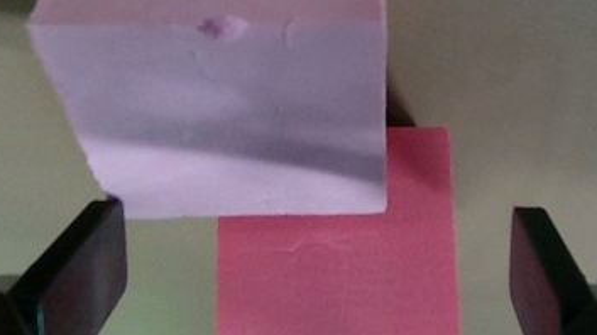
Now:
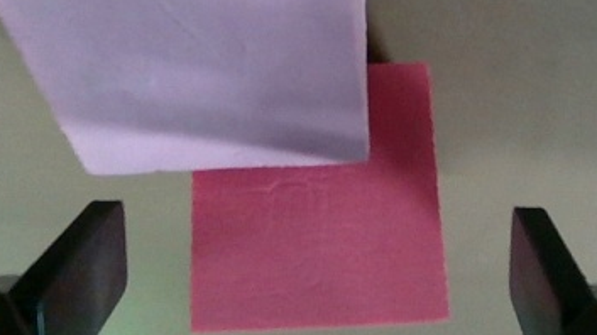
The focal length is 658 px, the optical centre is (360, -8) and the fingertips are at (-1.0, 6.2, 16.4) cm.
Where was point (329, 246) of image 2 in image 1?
[349, 305]
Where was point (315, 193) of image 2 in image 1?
[336, 254]
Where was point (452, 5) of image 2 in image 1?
[464, 44]
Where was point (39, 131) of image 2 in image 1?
[66, 156]
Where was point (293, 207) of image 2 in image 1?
[315, 267]
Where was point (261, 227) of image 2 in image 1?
[284, 286]
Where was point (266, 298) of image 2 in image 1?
out of view
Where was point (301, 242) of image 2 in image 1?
[323, 302]
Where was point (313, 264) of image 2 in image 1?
[334, 323]
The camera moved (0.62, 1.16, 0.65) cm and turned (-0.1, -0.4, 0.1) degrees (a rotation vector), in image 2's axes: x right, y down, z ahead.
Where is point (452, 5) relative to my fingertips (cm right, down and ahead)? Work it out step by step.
Match in image 1: (464, 44)
Lens distortion: small
Without the rotation = (464, 44) rotated by (0.1, 0.4, -0.1) degrees = (469, 43)
Shift in y = 43 − 5 = 38 px
Pixels from centre = 43 − (-8) = 51 px
Depth = (focal length × move down − pixels from centre × move ahead) / shift = (658 × 1.16 − 51 × 0.65) / 38 = (763.28 − 33.15) / 38 = 730.13 / 38 = 19.2 cm
Right of the camera = (x − centre x) × depth / focal length = (452 − 360) × 19.2 / 658 = 2.7 cm
Down from the camera = (y − centre y) × depth / focal length = (5 − (-8)) × 19.2 / 658 = 0.4 cm
From the fingertips = (right, down, depth) − fingertips = (2.7, 0.4, 19.2) − (-1.0, 6.2, 16.4) = (3.7, -5.8, 2.8) cm
Would closing now pinch that exact spot? no
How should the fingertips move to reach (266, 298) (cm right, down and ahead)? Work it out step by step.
Match in image 1: out of view, so can't triangulate
Depth ≈ 15.0 cm
Right of the camera = (x − centre x) × depth / focal length = (266 − 360) × 15.0 / 658 = -2.1 cm
Down from the camera = (y − centre y) × depth / focal length = (298 − (-8)) × 15.0 / 658 = 7.0 cm
From the fingertips = (right, down, depth) − fingertips = (-2.1, 7.0, 15.0) − (-1.0, 6.2, 16.4) = (-1.1, 0.8, -1.4) cm
Would closing now pinch that exact spot? yes
